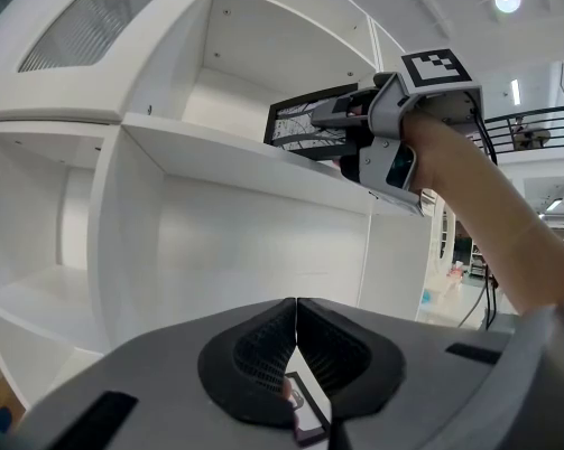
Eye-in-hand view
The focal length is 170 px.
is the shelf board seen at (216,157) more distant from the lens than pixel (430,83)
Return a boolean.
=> True
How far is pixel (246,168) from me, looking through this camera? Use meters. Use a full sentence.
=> The distance from the camera to pixel (246,168) is 0.250 meters.
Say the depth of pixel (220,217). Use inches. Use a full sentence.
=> Relative to the camera, pixel (220,217) sits at a depth of 15.5 inches.
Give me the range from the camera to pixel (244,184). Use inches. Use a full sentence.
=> The depth of pixel (244,184) is 14.4 inches.
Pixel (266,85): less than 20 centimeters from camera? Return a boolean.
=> False
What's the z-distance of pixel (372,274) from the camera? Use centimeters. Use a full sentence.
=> Pixel (372,274) is at a depth of 59.1 centimeters.
